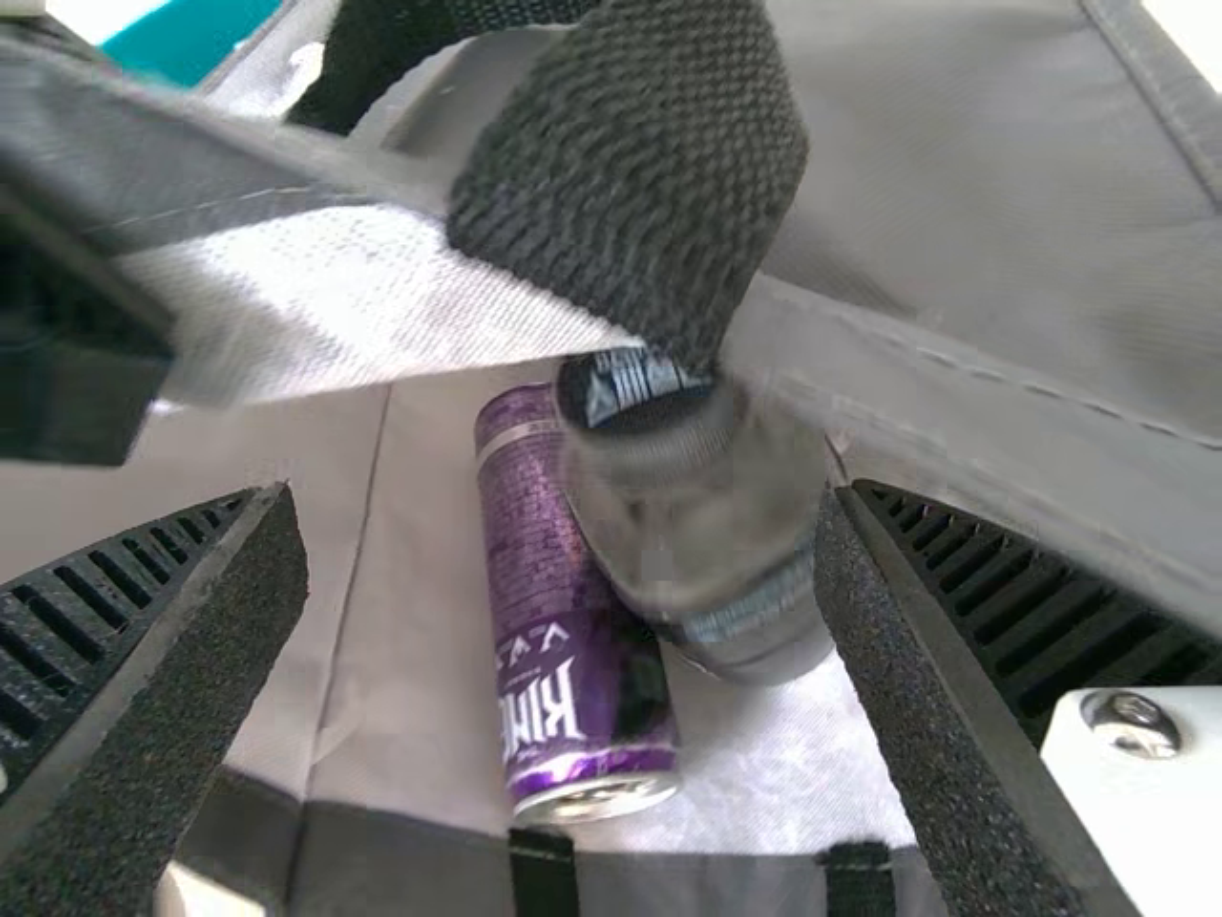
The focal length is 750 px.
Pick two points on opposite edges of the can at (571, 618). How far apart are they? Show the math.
Physical size ≈ 15.9 cm
Edges: (538, 384), (600, 817)
Apparent size = √((600 − 538)² + (817 − 384)²) = 437 px
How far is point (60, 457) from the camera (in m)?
0.096
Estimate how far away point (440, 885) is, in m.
0.215
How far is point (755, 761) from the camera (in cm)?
27.0
